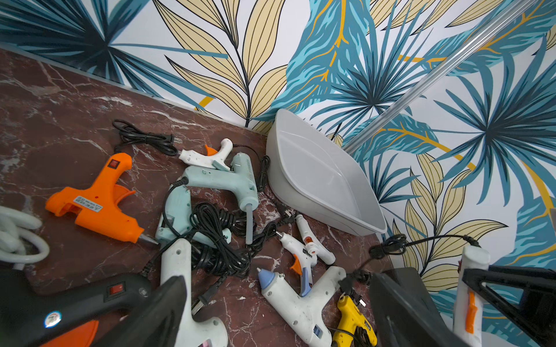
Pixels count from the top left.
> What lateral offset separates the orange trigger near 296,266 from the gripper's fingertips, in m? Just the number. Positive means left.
-0.040
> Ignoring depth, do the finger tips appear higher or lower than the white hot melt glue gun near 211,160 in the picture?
lower
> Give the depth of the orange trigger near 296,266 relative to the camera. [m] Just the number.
0.415
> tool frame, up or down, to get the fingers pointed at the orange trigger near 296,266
down
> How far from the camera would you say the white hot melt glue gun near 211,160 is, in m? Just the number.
0.406
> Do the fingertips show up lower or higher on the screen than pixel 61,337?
higher
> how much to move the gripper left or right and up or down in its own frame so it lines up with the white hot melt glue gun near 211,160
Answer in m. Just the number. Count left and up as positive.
+0.138, -0.075
